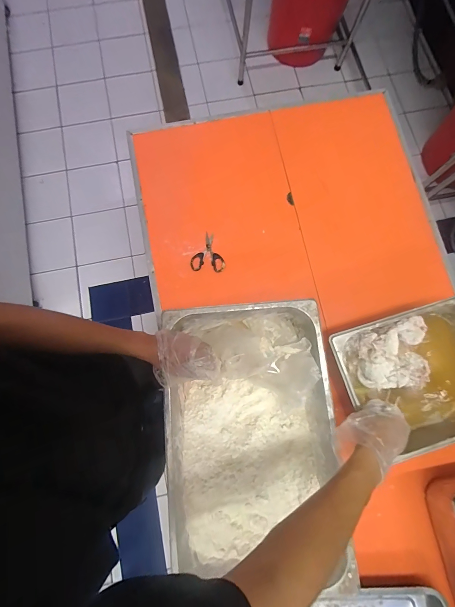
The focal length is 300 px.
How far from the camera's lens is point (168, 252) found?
800 mm

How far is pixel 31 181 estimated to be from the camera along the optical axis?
186.1 cm

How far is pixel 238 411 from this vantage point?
71.7 centimetres

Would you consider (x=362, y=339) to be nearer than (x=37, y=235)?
Yes

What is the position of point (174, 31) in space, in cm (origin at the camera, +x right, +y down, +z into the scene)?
(-36.6, -186.3, 199.0)

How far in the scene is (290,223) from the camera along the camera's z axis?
84.9 centimetres

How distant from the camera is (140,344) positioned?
1.754 feet

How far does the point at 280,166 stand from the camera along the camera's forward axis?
2.822ft

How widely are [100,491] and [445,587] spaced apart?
75.9 cm

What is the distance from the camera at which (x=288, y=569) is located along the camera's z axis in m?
0.33

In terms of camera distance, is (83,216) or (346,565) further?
(83,216)

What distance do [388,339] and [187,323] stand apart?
0.45m

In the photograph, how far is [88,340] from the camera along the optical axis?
1.581 ft

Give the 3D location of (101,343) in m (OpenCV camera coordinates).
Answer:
(-0.213, 0.067, 0.496)

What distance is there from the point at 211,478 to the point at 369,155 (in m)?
0.94

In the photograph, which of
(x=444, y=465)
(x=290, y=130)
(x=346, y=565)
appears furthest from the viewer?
(x=290, y=130)

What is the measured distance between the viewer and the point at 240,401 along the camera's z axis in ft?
2.35

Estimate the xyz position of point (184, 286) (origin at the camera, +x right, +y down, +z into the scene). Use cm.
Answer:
(-12.2, -4.7, 81.8)

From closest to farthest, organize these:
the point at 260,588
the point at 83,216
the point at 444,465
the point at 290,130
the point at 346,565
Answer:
the point at 260,588, the point at 346,565, the point at 444,465, the point at 290,130, the point at 83,216

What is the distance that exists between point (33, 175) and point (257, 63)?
164.1 cm

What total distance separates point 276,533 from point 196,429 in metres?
0.32

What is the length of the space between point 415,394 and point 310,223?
501 millimetres

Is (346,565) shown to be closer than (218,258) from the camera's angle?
Yes
